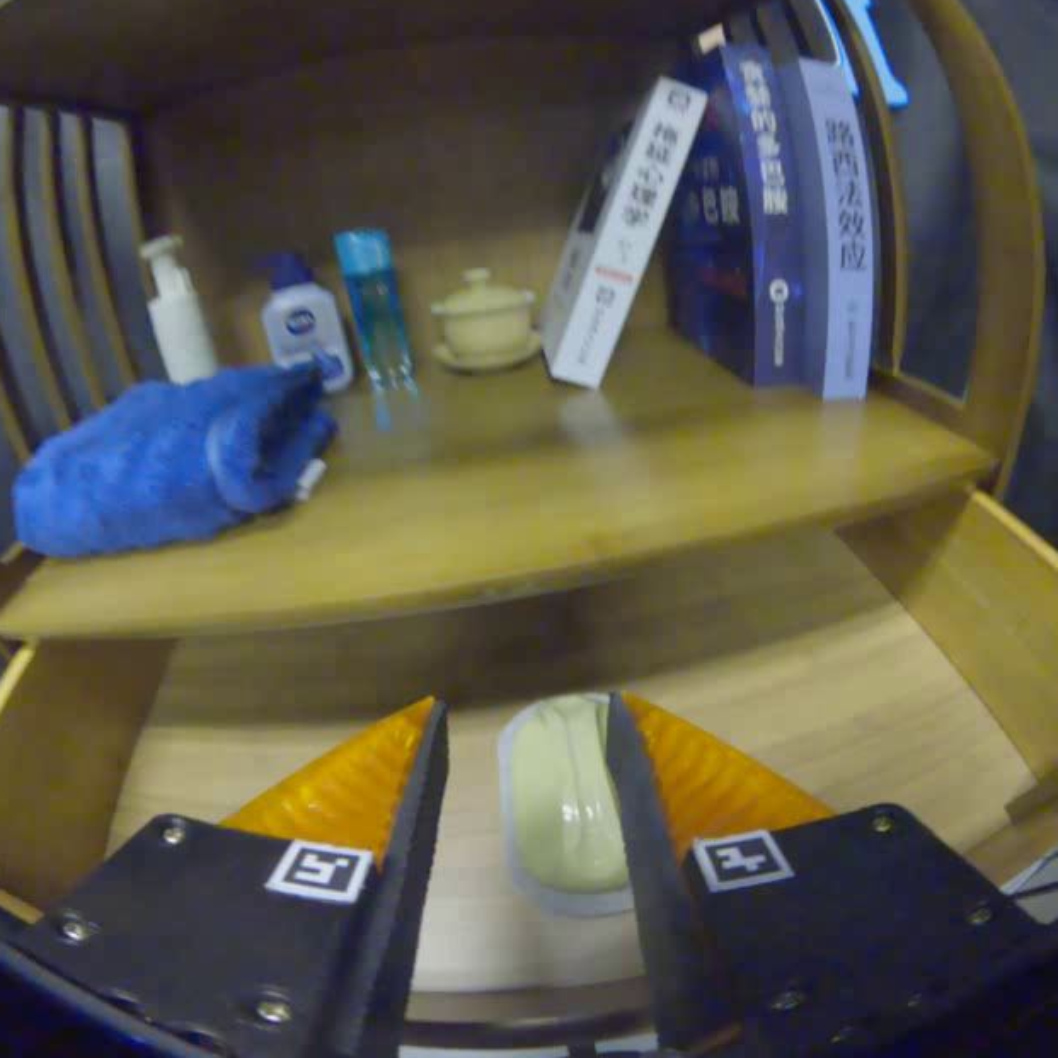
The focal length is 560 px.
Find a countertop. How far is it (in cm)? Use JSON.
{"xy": [598, 489], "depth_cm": 23.6}
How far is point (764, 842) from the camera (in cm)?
6.4
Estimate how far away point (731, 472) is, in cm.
23.6
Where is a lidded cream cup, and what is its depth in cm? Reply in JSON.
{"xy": [486, 319], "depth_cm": 37.2}
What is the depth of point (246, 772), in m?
0.227
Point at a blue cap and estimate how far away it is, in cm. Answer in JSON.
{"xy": [285, 271], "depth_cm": 36.9}
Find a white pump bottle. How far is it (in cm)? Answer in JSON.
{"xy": [178, 310], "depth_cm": 34.6}
